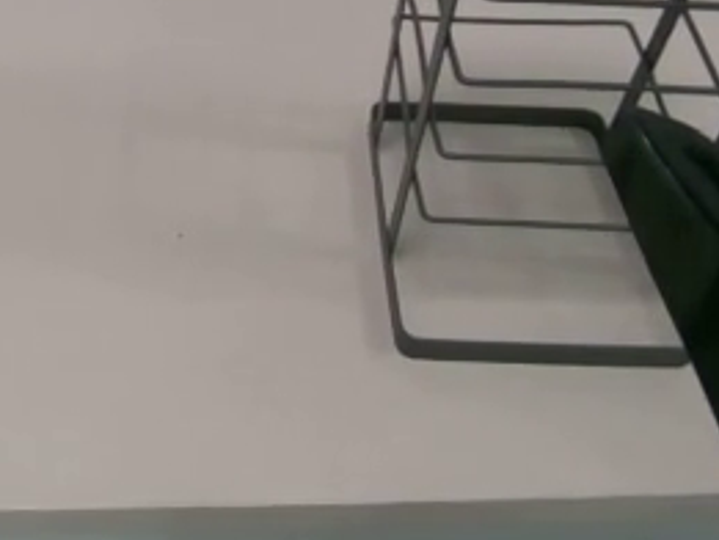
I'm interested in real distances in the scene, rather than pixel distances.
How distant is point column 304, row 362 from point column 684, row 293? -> 22.3 centimetres
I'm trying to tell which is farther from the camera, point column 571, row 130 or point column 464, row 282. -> point column 571, row 130
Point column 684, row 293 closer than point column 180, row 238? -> yes
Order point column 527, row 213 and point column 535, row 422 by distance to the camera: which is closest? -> point column 535, row 422
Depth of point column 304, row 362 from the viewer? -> 33.1 centimetres
